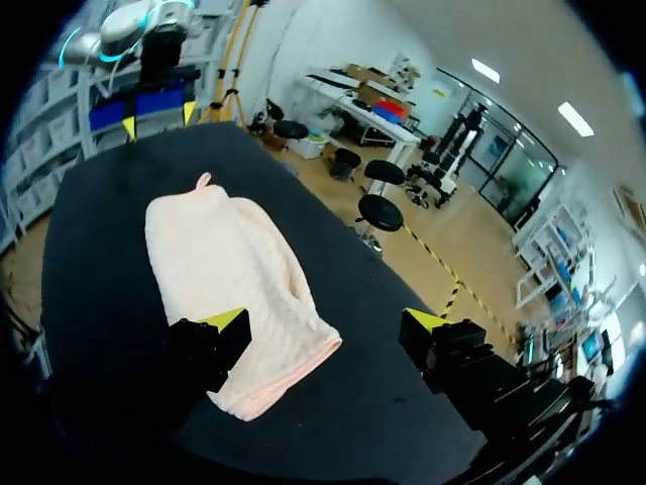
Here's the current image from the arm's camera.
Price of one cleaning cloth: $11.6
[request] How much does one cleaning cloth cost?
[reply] $11.6
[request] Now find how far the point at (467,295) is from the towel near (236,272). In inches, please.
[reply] approximately 72.9 inches
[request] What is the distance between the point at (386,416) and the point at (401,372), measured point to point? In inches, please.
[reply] approximately 3.1 inches
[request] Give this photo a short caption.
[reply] Pale pink towel on a dark table
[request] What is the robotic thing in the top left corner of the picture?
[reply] A robot arm with a gripper
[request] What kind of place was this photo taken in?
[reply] It looks like an indoor lab or workshop with robot equipment, shelves and desks.
